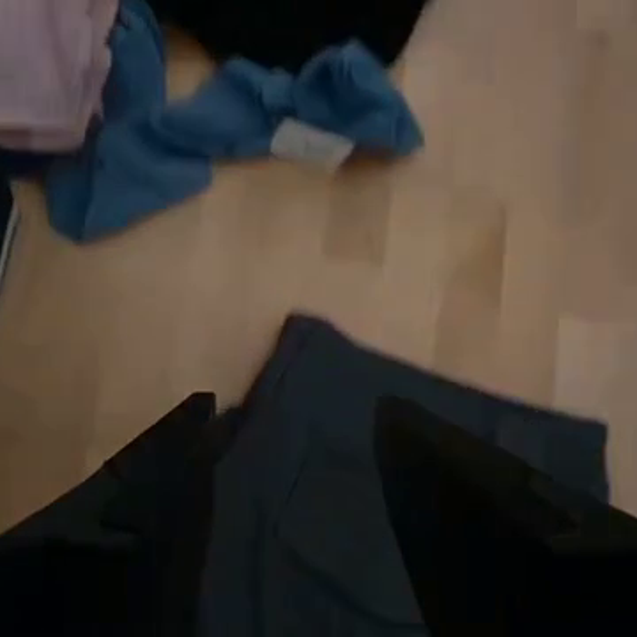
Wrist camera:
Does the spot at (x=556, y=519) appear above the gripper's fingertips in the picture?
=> No.
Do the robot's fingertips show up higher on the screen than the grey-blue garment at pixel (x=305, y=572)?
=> Yes.
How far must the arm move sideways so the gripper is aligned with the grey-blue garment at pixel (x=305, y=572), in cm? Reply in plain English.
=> In the left-right direction, the grey-blue garment at pixel (x=305, y=572) is displaced from the claw by 2.3 cm right.
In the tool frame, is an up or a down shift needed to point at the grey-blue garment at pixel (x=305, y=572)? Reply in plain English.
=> In the gripper's own frame, the vertical direction toward the grey-blue garment at pixel (x=305, y=572) is down.
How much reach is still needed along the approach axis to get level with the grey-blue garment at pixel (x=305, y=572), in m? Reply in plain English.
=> Along where the gripper points, the separation between its tips and the grey-blue garment at pixel (x=305, y=572) is 0.157 m.
